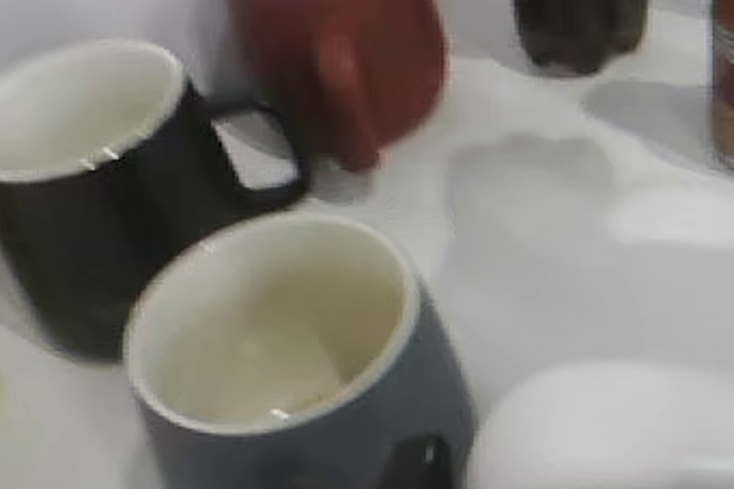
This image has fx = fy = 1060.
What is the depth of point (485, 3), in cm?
54.2
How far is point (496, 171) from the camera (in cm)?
44.1
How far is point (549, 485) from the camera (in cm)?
8.6
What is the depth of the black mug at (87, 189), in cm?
36.9
